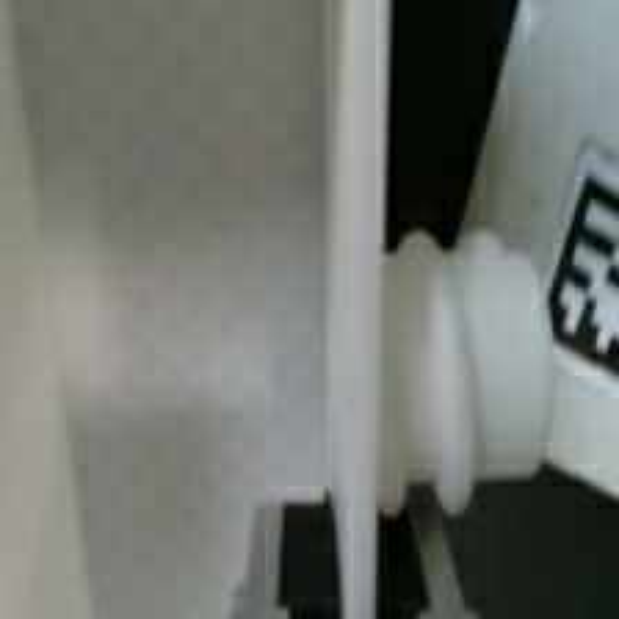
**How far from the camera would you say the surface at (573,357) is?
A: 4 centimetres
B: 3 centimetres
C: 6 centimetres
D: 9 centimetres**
D

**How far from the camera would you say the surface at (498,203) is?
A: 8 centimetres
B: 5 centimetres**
A

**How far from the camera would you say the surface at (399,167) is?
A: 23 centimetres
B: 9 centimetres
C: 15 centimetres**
B

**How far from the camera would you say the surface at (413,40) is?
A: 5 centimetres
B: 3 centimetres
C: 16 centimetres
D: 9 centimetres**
D

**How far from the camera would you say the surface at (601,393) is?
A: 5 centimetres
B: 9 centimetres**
B

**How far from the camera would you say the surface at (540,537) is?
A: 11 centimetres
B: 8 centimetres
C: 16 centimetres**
A

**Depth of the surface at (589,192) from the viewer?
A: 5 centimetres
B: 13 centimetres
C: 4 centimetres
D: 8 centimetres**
D

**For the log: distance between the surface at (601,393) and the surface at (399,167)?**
5 centimetres

